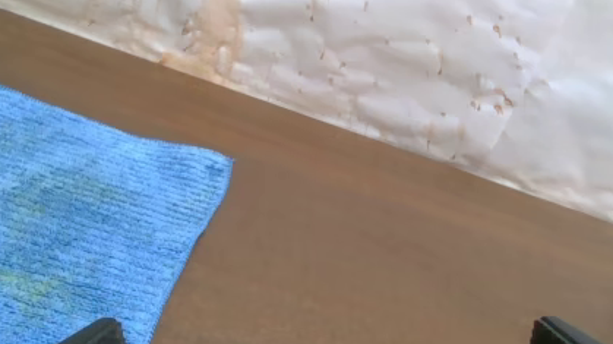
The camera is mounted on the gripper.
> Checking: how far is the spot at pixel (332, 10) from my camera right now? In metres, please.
0.558 m
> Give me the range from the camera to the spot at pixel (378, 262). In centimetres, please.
41.1 cm
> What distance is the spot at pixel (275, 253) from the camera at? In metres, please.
0.376 m
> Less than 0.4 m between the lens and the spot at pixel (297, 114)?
Nope
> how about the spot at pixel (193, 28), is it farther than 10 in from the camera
Yep
